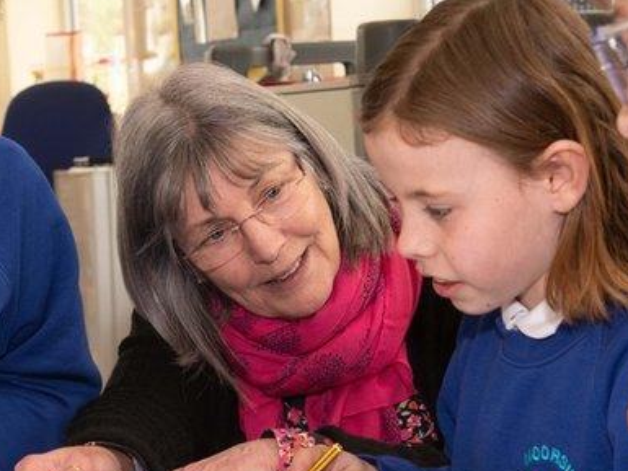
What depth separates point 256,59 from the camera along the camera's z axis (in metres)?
3.61

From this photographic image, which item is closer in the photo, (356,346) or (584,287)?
(584,287)

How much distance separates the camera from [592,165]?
1.46m

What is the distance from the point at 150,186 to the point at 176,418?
281 millimetres

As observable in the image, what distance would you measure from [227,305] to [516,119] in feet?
1.97

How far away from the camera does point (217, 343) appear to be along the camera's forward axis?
1.90 m

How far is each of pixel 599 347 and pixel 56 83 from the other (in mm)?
3669

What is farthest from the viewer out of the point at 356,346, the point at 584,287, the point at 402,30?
the point at 402,30

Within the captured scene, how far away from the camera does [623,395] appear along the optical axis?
4.51ft

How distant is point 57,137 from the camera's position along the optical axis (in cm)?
482

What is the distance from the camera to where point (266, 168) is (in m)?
1.81

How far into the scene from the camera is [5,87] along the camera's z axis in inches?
310

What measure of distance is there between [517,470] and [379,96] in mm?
390

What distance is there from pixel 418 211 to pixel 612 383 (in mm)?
249

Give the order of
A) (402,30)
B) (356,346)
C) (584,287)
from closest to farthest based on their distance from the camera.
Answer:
(584,287) → (356,346) → (402,30)

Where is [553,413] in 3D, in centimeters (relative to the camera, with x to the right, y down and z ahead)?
(22, 17, 145)

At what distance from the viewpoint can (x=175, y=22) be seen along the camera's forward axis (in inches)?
242

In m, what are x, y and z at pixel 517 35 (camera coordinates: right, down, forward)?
(0.19, -0.19, 1.48)

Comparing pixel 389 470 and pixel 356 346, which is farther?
pixel 356 346

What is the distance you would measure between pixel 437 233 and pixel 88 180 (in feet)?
8.33

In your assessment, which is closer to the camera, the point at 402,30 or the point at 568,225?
the point at 568,225

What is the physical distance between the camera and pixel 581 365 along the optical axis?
1.44 meters

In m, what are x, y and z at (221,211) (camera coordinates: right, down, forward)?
(-0.11, -0.03, 1.79)
